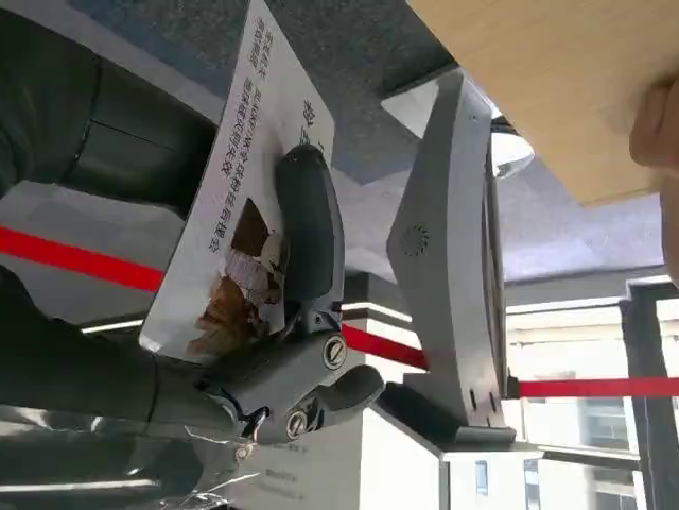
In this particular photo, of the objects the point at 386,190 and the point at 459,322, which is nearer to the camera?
the point at 459,322

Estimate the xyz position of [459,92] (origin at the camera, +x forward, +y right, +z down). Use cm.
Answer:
(132.1, 33.5, -45.6)

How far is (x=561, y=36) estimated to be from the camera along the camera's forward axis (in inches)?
11.45

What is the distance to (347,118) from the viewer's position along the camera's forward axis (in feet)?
5.11

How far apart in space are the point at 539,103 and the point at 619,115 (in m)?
0.06

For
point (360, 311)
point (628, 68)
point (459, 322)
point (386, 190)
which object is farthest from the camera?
point (360, 311)

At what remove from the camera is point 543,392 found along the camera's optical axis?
1295 millimetres

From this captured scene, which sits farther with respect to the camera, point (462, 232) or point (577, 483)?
point (577, 483)

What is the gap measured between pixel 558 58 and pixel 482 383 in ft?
3.06

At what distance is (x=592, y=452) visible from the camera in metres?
2.77

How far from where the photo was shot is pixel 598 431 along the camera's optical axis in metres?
2.79

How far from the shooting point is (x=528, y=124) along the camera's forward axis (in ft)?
1.24

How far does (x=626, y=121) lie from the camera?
1.212ft

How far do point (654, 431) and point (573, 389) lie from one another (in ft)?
5.96

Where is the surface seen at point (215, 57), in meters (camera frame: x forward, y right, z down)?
(1.281, -0.353, -0.560)

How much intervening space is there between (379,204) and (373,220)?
0.648ft

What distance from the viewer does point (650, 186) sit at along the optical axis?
465mm

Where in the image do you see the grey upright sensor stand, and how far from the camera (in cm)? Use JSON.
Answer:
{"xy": [442, 255], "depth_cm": 117.0}

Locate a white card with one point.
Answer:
(241, 203)
